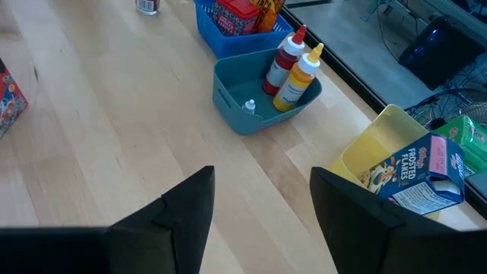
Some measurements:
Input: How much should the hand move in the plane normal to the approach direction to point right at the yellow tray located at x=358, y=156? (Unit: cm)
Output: Shift 17.4 cm to the right and 11.5 cm down.
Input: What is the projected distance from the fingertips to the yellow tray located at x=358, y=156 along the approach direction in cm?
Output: Roughly 26.4 cm.
